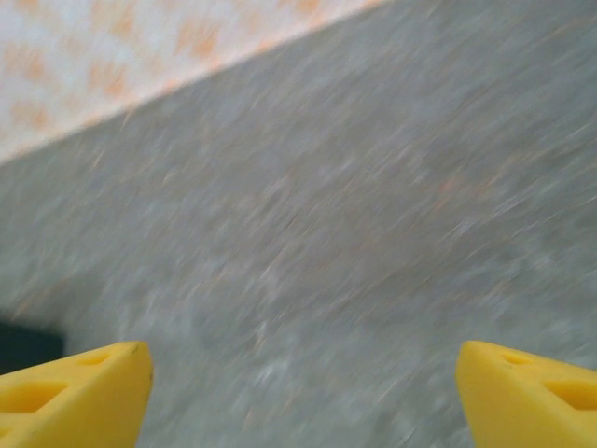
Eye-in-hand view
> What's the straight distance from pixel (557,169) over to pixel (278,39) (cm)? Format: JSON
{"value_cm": 34.0}
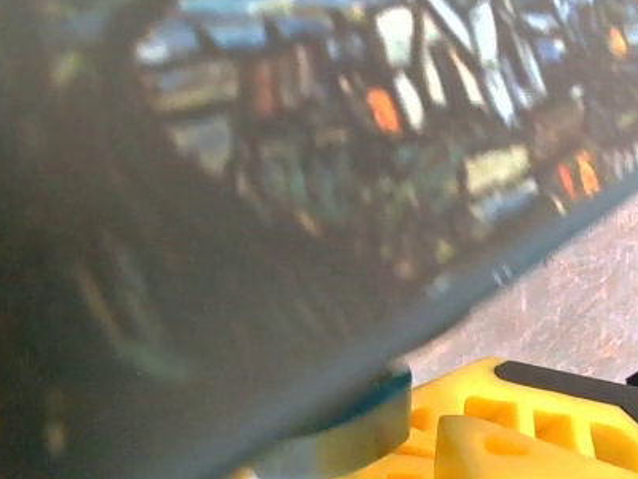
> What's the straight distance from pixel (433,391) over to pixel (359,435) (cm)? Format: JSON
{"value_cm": 3.0}
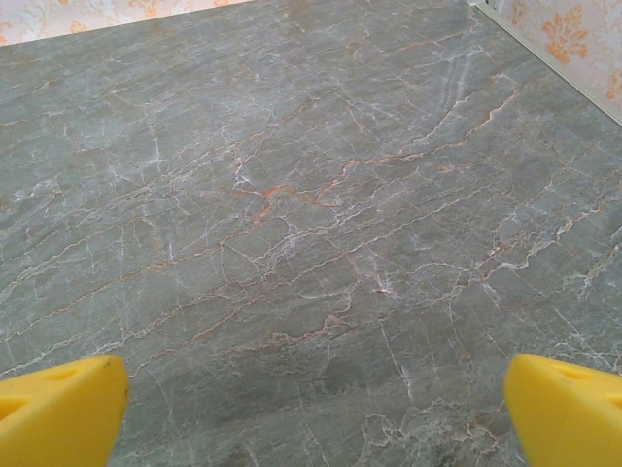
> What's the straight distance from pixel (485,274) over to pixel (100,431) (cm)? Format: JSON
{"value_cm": 15.4}
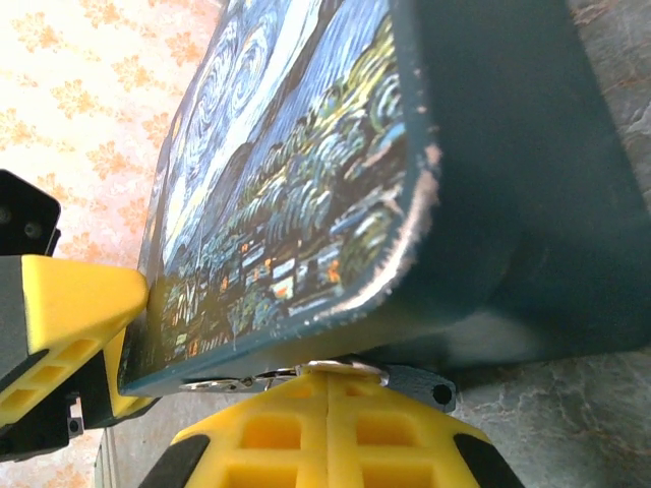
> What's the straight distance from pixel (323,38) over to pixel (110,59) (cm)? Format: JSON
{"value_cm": 67.4}
